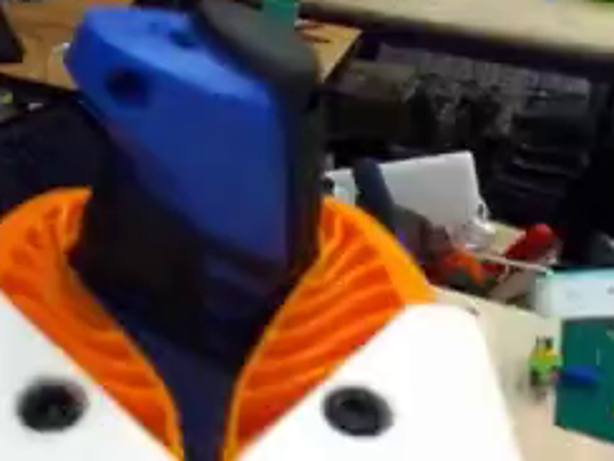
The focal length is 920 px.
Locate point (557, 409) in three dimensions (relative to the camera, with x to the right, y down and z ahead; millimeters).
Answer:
(208, 150, 834)

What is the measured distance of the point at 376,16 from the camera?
2169mm

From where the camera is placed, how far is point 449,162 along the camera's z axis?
3.945ft

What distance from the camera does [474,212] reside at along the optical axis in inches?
47.66

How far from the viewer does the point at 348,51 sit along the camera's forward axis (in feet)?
6.252

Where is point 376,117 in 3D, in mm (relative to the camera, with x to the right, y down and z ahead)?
(208, -353, 2893)

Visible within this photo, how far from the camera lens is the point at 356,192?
1.192 m

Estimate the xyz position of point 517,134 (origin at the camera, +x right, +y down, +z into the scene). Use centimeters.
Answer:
(62.7, -29.5, 290.3)

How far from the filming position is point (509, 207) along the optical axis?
2698 millimetres

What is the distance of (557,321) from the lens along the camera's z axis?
3.118 feet

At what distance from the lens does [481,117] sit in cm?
299.9

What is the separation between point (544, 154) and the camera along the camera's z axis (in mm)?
2846
